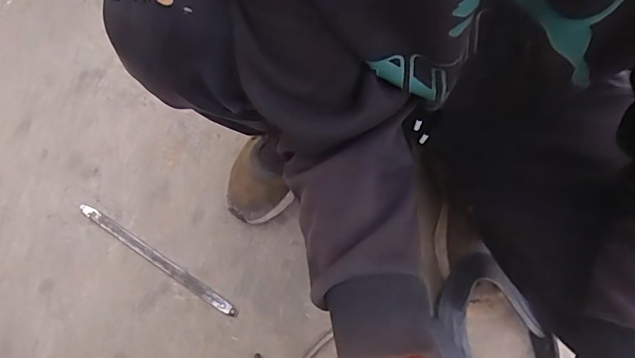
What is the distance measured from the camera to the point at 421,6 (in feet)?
0.884

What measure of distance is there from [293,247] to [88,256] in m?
0.317

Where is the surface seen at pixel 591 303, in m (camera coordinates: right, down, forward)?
(0.191, 0.088, 0.345)

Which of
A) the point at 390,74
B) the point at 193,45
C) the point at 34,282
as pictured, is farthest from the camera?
the point at 34,282

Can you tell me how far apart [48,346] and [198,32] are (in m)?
0.557

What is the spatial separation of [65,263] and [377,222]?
21.37 inches

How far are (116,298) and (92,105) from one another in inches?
12.81

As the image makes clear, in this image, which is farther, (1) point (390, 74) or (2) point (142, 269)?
(2) point (142, 269)

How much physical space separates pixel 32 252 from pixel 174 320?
0.799 feet

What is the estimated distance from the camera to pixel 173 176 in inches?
28.59

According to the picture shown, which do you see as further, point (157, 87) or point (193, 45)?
point (157, 87)

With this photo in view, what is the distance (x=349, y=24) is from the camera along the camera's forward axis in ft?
0.971

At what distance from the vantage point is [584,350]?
0.328 meters

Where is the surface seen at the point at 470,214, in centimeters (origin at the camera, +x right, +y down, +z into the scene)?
(21.6, 5.0, 68.3)

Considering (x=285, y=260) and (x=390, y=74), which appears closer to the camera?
(x=390, y=74)

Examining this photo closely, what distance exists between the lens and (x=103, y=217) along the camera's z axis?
2.246ft

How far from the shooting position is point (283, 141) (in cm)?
39.0

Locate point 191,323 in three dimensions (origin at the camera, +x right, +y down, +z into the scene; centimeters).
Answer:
(-18.7, 21.4, 66.6)

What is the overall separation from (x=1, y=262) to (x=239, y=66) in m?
0.573

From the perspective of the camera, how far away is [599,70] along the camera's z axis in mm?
306

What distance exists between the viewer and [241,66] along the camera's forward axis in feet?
1.070

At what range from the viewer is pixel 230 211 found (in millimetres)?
686

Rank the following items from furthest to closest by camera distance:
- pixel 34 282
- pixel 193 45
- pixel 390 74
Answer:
pixel 34 282 → pixel 390 74 → pixel 193 45
